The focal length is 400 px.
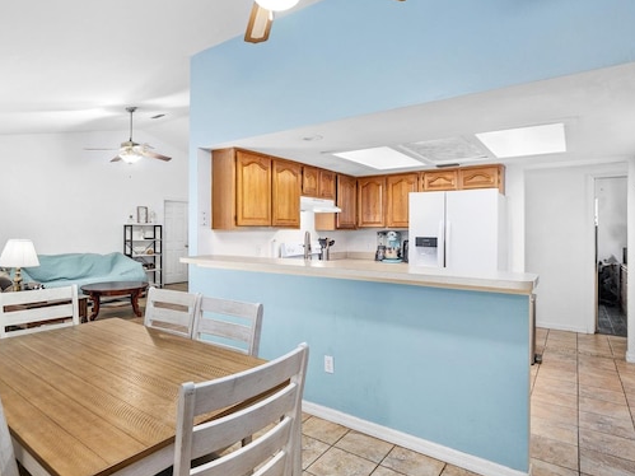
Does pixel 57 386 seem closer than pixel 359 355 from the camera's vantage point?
Yes

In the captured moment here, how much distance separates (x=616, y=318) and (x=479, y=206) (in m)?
3.12

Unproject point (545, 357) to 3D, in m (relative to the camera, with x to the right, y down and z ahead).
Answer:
(2.15, 1.13, 4.04)

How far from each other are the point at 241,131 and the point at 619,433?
3108 millimetres

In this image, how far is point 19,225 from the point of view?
6.23 m

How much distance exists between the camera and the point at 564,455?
2.34 metres

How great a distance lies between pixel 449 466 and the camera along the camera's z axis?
2176 millimetres

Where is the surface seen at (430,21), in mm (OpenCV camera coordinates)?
(584, -1135, 2123)

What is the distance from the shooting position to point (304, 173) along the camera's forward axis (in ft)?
13.7

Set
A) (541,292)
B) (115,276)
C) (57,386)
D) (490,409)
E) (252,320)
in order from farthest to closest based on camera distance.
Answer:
(115,276) > (541,292) > (490,409) > (252,320) > (57,386)

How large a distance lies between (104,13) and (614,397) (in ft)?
14.3

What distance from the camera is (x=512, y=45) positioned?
75.9 inches

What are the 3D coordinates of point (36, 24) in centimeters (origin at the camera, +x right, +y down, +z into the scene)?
(-177, -134, 235)

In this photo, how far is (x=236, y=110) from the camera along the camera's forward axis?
9.74ft

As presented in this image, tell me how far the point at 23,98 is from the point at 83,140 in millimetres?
3343

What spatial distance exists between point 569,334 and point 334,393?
11.7 ft

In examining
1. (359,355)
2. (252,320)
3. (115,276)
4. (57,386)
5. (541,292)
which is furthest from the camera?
(115,276)

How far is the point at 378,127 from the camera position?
2651mm

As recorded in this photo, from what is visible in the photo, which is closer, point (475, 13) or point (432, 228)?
point (475, 13)

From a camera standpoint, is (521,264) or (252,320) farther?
(521,264)

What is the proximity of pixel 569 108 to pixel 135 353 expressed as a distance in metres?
2.53

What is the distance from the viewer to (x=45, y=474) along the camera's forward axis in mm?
938

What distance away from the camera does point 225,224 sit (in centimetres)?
331
